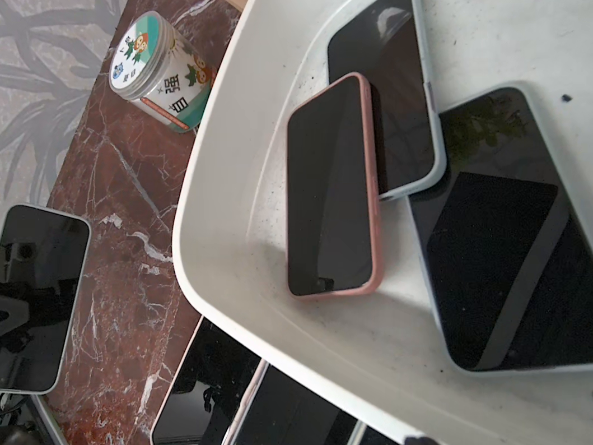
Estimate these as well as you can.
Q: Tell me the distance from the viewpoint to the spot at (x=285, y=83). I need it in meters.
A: 0.333 meters
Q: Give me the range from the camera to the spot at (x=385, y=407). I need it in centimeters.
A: 17.5 centimeters
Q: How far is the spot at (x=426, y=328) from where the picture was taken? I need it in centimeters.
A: 24.0 centimeters
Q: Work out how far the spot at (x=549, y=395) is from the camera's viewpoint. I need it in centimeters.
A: 20.6 centimeters
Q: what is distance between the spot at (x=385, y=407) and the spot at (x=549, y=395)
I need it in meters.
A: 0.086 meters
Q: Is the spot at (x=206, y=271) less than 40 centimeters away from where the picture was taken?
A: yes
